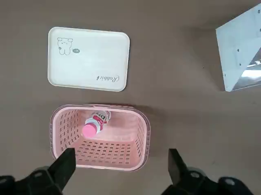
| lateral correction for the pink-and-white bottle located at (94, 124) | left |
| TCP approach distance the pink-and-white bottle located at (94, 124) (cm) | 28.9 |
